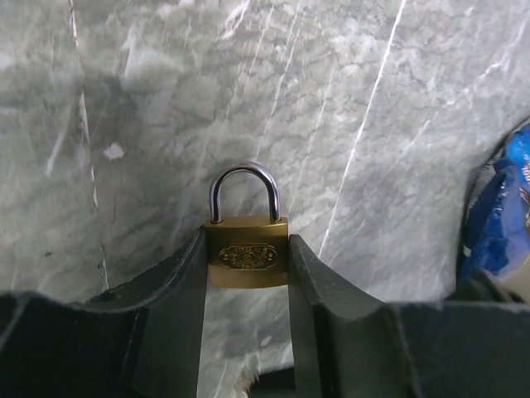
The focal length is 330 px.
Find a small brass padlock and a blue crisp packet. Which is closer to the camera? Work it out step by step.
Small brass padlock: pixel (247, 246), depth: about 14.3 cm
Blue crisp packet: pixel (498, 225), depth: about 33.6 cm
Comparison: 14.3 < 33.6
Closer to the camera: small brass padlock
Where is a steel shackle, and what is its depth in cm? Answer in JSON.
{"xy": [251, 167], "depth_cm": 14.0}
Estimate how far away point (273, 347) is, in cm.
20.6
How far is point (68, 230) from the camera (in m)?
0.12
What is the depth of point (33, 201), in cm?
10.9
